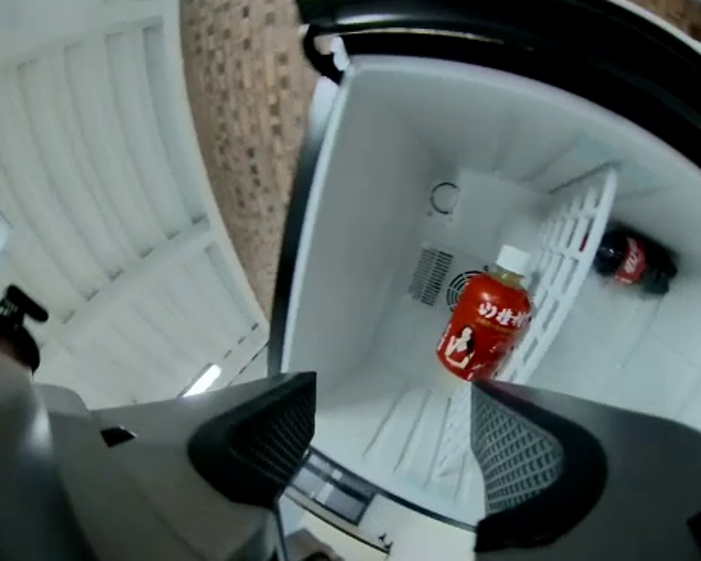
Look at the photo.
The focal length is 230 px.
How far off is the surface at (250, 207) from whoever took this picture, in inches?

About 44.7 in.

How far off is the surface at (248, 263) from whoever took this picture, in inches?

About 63.8 in.

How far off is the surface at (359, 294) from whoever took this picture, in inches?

About 11.5 in.

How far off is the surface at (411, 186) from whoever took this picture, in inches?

About 10.7 in.

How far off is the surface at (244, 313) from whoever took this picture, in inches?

About 99.2 in.

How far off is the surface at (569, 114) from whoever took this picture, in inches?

About 3.2 in.

